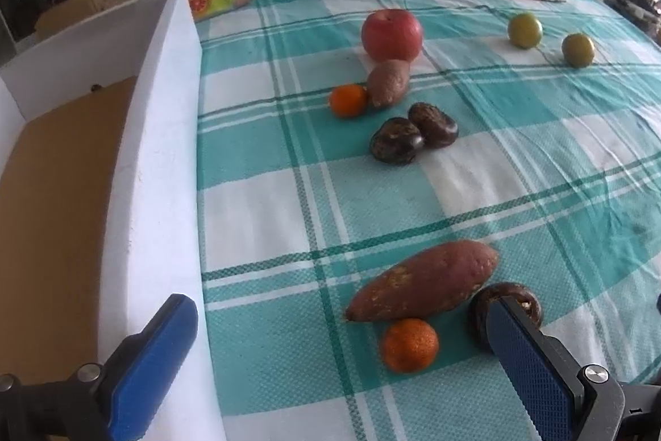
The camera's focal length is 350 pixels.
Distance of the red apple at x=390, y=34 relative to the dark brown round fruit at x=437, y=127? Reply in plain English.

It's about 12.4 cm.

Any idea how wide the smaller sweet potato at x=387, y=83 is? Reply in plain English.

About 3.8 cm, judging by the image.

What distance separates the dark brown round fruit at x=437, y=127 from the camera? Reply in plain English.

Close to 27.6 cm.

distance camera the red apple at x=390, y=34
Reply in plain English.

Estimated at 32.9 cm.

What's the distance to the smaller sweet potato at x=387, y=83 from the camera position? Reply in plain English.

That's 29.7 cm.

